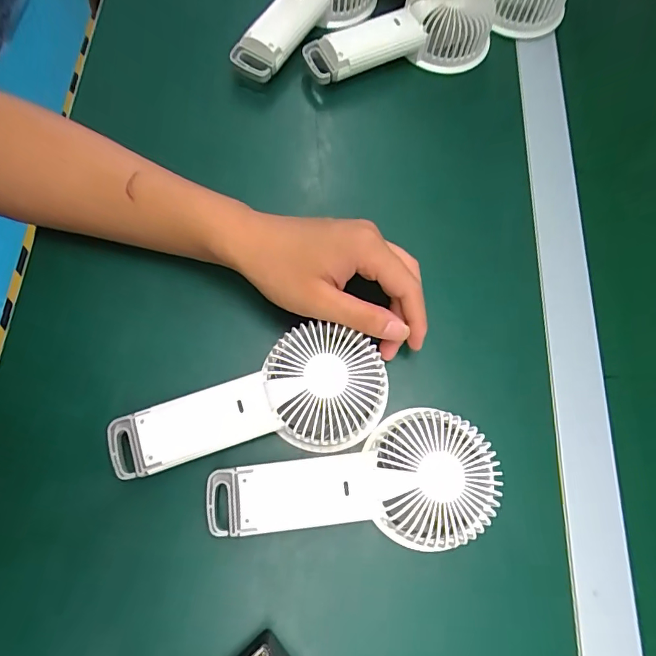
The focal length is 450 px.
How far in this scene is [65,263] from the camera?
0.341m

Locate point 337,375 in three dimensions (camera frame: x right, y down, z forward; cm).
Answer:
(0.6, 3.0, 28.2)

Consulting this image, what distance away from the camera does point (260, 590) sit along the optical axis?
0.920 ft

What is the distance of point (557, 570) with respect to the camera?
0.956 ft

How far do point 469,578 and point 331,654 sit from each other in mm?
100

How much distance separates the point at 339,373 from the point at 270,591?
0.143m

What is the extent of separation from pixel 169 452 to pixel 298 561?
10.8 cm

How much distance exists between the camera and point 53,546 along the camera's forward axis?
0.279 m

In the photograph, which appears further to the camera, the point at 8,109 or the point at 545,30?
the point at 545,30

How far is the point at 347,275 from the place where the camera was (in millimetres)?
284

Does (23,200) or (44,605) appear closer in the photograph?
(44,605)

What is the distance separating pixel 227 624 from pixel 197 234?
0.244m

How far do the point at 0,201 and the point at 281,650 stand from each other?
35.6 centimetres

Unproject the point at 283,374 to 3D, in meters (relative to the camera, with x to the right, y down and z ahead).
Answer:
(-0.029, 0.030, 0.286)

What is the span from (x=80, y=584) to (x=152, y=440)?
9.6 centimetres

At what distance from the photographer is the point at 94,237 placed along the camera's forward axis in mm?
332

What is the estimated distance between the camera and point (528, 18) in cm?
43.4

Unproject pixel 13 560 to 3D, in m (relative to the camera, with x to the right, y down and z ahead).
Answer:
(-0.194, 0.143, 0.275)

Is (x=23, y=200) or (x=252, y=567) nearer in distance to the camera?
(x=252, y=567)

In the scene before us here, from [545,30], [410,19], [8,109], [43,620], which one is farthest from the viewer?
[545,30]

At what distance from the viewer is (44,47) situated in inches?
48.25

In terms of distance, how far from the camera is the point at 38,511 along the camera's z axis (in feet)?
0.947

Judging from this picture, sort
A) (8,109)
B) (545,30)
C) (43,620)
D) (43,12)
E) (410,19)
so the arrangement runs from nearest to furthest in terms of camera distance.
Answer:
(43,620)
(8,109)
(410,19)
(545,30)
(43,12)
